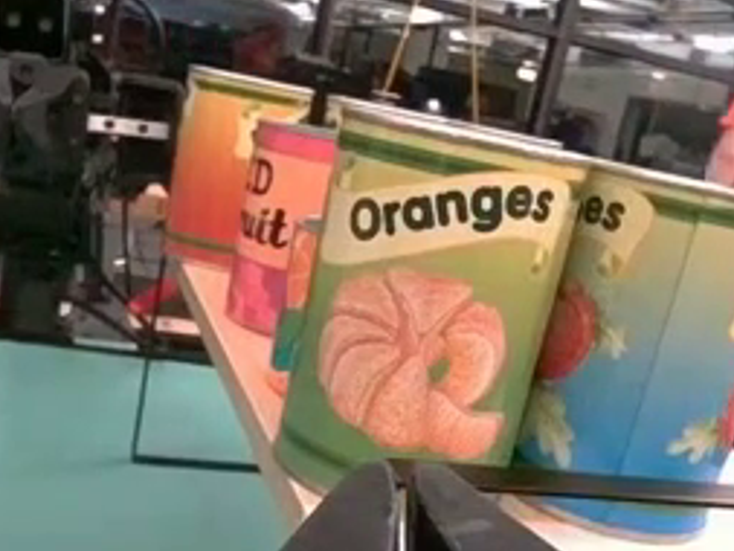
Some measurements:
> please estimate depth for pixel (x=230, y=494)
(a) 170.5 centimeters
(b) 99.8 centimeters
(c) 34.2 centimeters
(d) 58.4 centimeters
d
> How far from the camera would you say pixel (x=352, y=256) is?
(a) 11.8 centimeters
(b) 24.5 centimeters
b
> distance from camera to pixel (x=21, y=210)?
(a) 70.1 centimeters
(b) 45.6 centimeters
a
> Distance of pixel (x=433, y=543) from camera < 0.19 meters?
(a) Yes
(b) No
a
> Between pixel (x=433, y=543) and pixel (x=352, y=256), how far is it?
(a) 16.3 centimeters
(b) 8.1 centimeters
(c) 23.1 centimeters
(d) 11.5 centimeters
a
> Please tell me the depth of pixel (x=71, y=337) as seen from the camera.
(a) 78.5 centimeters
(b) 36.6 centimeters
a
